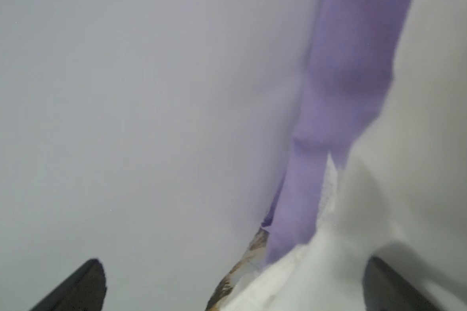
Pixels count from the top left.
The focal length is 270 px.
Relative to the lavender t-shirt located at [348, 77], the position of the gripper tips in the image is lower.
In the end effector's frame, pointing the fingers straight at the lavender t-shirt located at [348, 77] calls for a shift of 5.4 cm to the right and 4.9 cm up.
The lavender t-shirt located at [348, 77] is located 9.5 cm from the end effector's fingertips.
